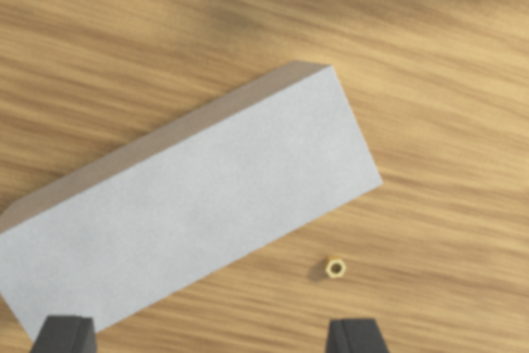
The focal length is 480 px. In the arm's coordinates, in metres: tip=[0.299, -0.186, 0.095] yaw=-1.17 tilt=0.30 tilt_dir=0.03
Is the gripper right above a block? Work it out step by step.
Block: pixel (181, 201)
Where the gripper would land: (186, 185)
Error right in the image ≈ -0.002 m
Error up in the image ≈ -0.007 m
Image right, in the arm's axes = (cos(yaw), sin(yaw)) = (cos(-1.17), sin(-1.17)) = (0.390, -0.921)
Image up, in the arm's axes = (-sin(yaw), cos(yaw)) = (0.921, 0.390)
Move = error right × image right + error up × image up = -0.002 × (0.390, -0.921) + (-0.007) × (0.921, 0.390) = (-0.007, -0.001) m
New position = tip + move = (0.299, -0.186) + (-0.007, -0.001) = (0.292, -0.187) m
Length of the move = √((-0.007)² + (-0.001)²) = 0.007 m
Lined up (within 0.02 m)? 0.007 < 0.02, so yes
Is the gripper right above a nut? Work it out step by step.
Nut: pixel (335, 271)
Where the gripper would land: (186, 185)
Error right in the image ≈ 0.084 m
Error up in the image ≈ -0.066 m
Image right, in the arm's axes = (cos(yaw), sin(yaw)) = (cos(-1.17), sin(-1.17)) = (0.390, -0.921)
Image up, in the arm's axes = (-sin(yaw), cos(yaw)) = (0.921, 0.390)
Move = error right × image right + error up × image up = 0.084 × (0.390, -0.921) + (-0.066) × (0.921, 0.390) = (-0.028, -0.103) m
New position = tip + move = (0.299, -0.186) + (-0.028, -0.103) = (0.271, -0.289) m
Length of the move = √((-0.028)² + (-0.103)²) = 0.107 m
Lined up (within 0.02 m)? 0.107 ≥ 0.02, so no
